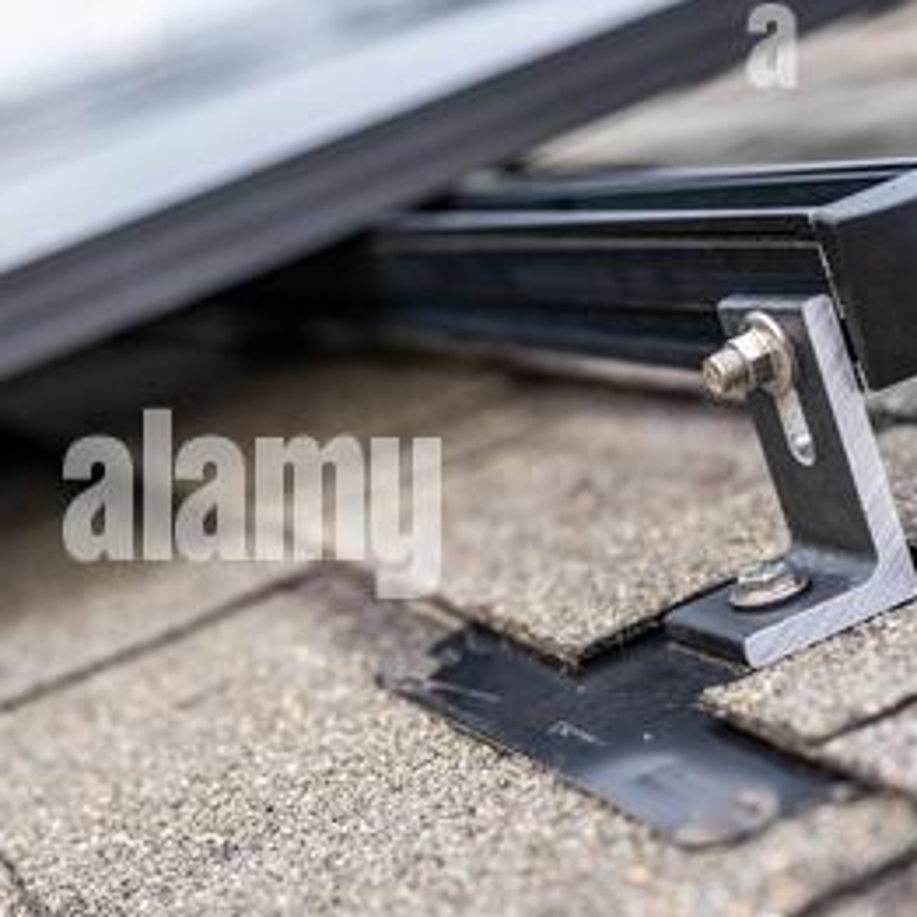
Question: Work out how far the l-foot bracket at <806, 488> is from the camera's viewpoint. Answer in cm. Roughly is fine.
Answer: 65 centimeters

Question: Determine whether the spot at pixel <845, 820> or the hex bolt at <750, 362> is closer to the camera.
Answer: the spot at pixel <845, 820>

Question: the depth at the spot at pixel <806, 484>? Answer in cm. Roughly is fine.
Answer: 64 centimeters

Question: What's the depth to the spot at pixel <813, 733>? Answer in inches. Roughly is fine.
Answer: 22 inches

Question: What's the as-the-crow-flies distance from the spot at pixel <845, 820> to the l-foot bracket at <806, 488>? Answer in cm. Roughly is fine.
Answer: 13 centimeters

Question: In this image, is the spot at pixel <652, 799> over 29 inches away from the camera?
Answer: no

